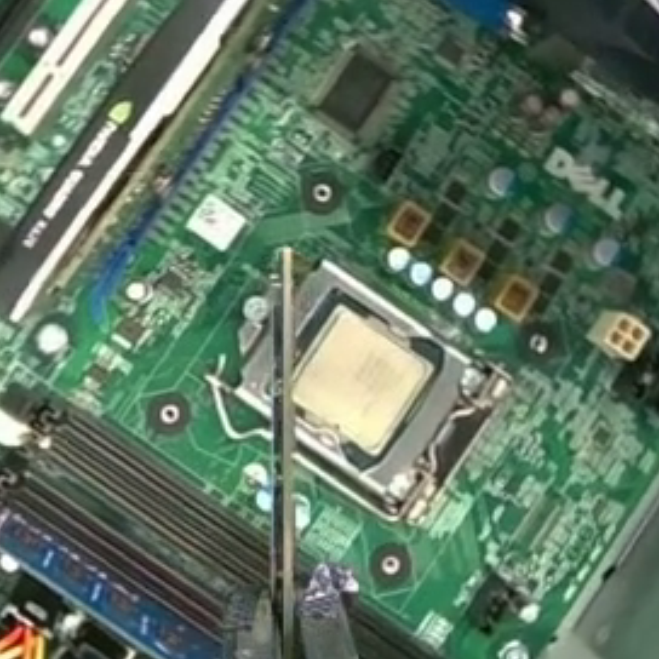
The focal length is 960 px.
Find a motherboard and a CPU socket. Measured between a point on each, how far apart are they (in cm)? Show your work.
Motherboard: pixel (199, 64), depth ≈ 20.1 cm
CPU socket: pixel (393, 403), depth ≈ 26.5 cm
Difference across the image ≈ 9.8 cm
Depth difference = 26.5 - 20.1 = 6.4 cm
Distance = sqrt(difference across the image^2 + depth difference^2) = sqrt(9.8^2 + 6.4^2) = 11.7 cm
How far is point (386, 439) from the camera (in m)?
0.265
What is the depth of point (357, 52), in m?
0.274
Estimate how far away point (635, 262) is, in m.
0.275
